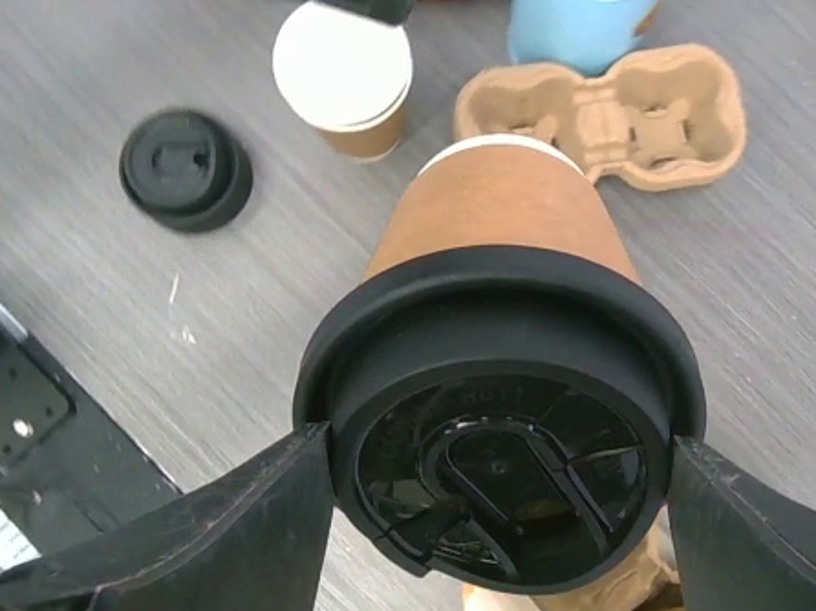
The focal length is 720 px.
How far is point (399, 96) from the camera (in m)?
0.48
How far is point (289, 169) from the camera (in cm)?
56.6
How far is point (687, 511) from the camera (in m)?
0.13
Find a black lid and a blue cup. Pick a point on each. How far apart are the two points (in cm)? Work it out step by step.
Black lid: pixel (187, 174), depth ≈ 52.0 cm
Blue cup: pixel (580, 19), depth ≈ 47.8 cm
Offset in the image plane ≈ 29.8 cm
Depth offset = 52.0 - 47.8 = 4.2 cm
Distance = √(offset in the image plane² + depth offset²) = √(29.8² + 4.2²) = 30.1 cm
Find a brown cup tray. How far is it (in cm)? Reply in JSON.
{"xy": [659, 123], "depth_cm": 57.3}
